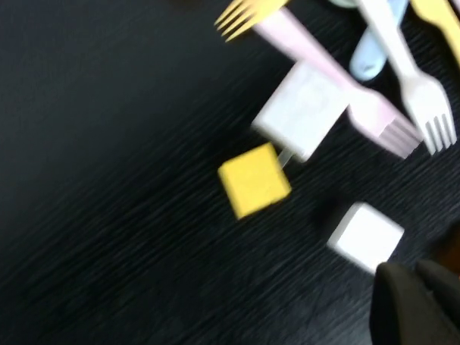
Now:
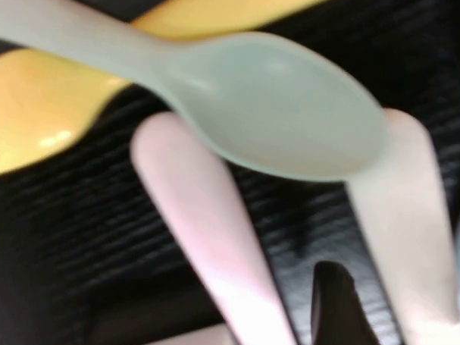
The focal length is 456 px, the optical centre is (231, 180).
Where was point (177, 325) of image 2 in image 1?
[267, 91]
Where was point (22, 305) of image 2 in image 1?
[201, 97]
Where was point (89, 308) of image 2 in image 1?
[228, 93]
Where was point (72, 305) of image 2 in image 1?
[221, 92]
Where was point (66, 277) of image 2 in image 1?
[217, 80]
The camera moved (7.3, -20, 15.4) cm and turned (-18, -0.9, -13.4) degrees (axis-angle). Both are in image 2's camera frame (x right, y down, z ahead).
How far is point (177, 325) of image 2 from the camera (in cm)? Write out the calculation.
In image 1: (267, 91)
Lens distortion: small
Without the rotation = (267, 91) rotated by (18, 0.9, 13.4) degrees = (319, -58)
Parallax in y = -58 - 325 = -383 px
Pixels from centre = -58 - 180 = -238 px
Depth = (focal length * move down - pixels from centre * move ahead) / parallax = (456 * (-20) - (-238) * 15.4) / (-383) = (-9120 - (-3665.2)) / (-383) = -5454.8 / (-383) = 14.2 cm
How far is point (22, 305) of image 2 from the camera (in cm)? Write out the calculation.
In image 1: (201, 97)
Lens distortion: small
Without the rotation = (201, 97) rotated by (18, 0.9, 13.4) degrees = (246, -69)
Parallax in y = -69 - 305 = -374 px
Pixels from centre = -69 - 180 = -249 px
Depth = (focal length * move down - pixels from centre * move ahead) / parallax = (456 * (-20) - (-249) * 15.4) / (-374) = (-9120 - (-3834.6)) / (-374) = -5285.4 / (-374) = 14.1 cm
